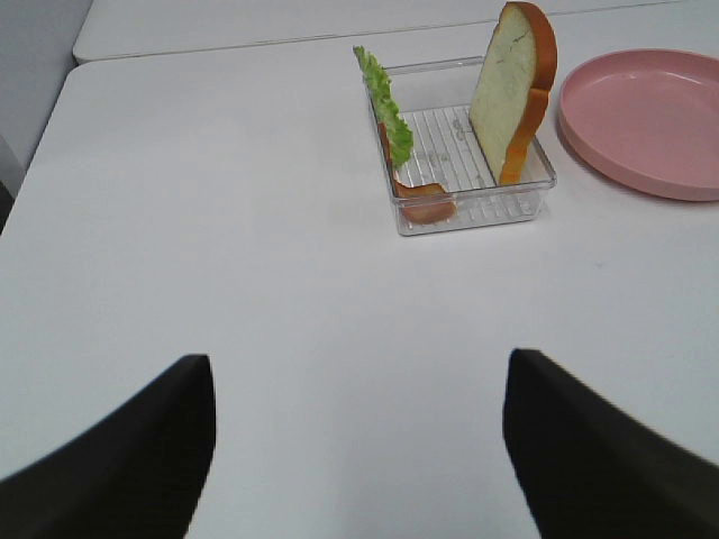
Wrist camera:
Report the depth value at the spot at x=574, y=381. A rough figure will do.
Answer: I'd say 4 inches.
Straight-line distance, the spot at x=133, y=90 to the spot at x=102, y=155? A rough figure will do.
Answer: Roughly 4 inches in a straight line.
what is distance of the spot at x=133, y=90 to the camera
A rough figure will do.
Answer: Roughly 25 inches from the viewpoint.
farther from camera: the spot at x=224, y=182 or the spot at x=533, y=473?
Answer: The spot at x=224, y=182, it's more distant.
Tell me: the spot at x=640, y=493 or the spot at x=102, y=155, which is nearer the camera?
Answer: The spot at x=640, y=493, it seems.
